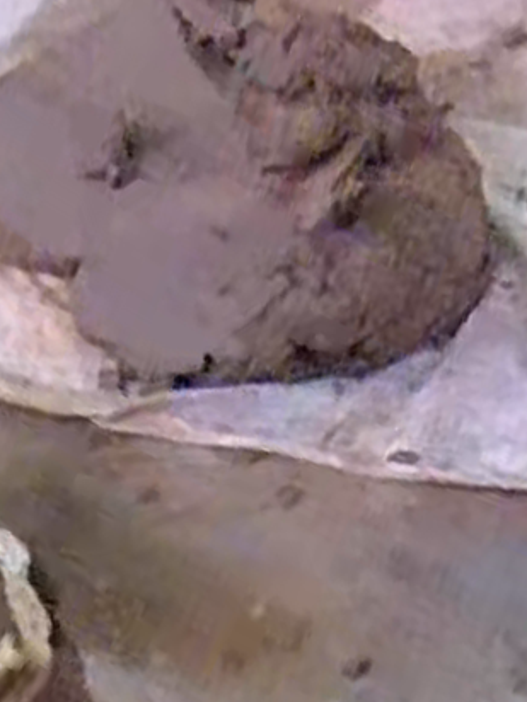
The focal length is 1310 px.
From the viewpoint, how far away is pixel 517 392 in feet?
2.730

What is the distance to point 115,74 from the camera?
39.72 inches

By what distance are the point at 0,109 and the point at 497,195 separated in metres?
0.398

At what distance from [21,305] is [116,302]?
10.2 centimetres

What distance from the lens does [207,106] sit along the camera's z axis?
0.983 metres

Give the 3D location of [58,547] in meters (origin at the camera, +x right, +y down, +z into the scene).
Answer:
(-0.118, 0.114, 0.752)

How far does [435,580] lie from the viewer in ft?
2.377

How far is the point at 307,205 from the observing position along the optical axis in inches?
33.37

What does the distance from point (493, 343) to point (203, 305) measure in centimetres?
19.5

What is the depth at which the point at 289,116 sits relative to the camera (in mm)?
830

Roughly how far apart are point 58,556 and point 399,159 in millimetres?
342

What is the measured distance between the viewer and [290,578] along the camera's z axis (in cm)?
73.5

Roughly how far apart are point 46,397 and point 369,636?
296mm

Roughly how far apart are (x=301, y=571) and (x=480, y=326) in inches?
9.75

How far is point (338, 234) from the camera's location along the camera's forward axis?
85.2cm

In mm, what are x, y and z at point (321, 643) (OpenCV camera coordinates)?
(31, 158, 695)

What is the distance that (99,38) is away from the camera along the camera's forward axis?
3.417 feet

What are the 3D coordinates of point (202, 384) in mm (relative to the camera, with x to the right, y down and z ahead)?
(-40, 22, 858)
